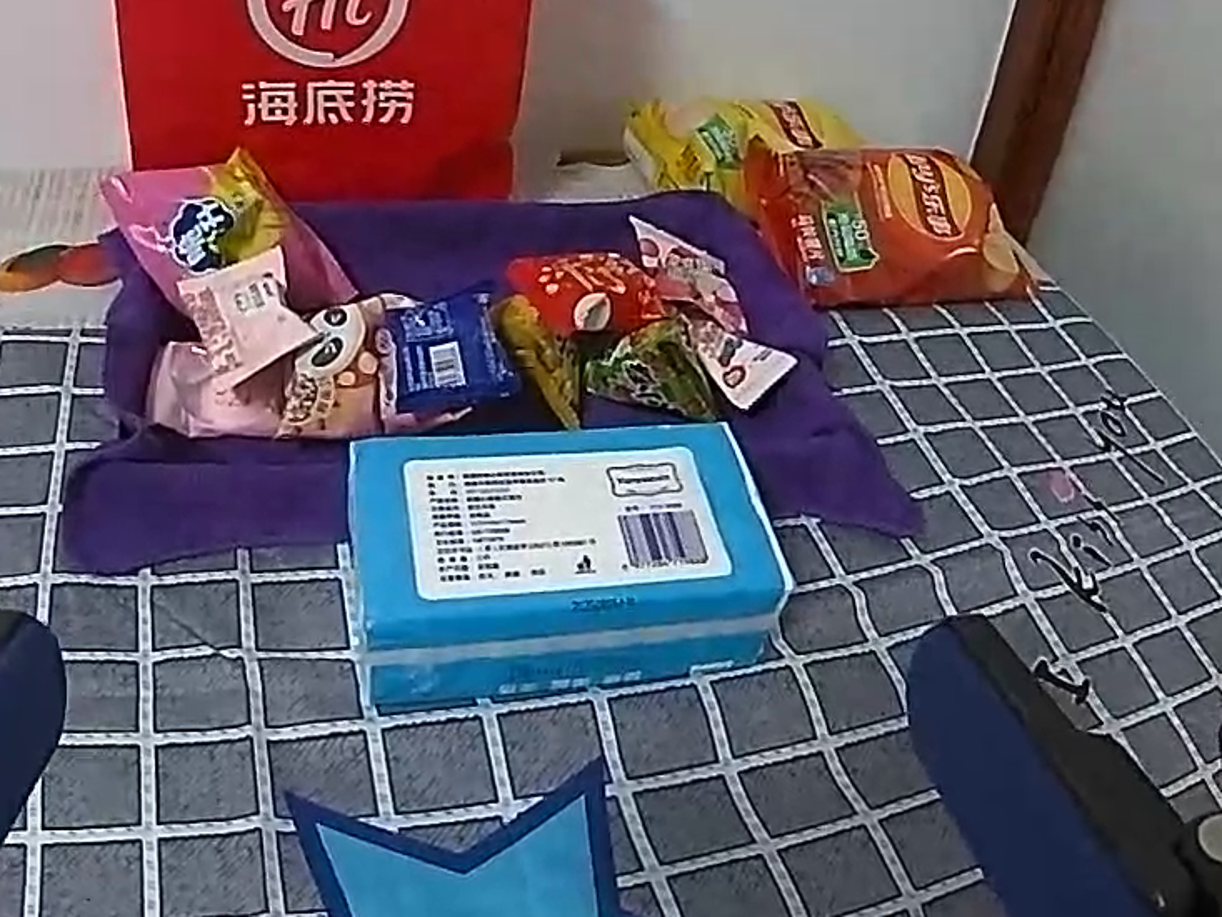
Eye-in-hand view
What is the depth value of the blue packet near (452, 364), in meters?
0.438 meters.

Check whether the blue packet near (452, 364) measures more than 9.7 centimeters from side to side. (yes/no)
No.

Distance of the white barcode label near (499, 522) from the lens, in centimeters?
36.8 centimeters.

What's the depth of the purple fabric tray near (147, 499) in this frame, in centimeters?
39.9 centimeters.

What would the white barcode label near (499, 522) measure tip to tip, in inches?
4.5 inches.

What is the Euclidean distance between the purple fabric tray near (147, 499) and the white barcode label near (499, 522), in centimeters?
14.6 centimeters.

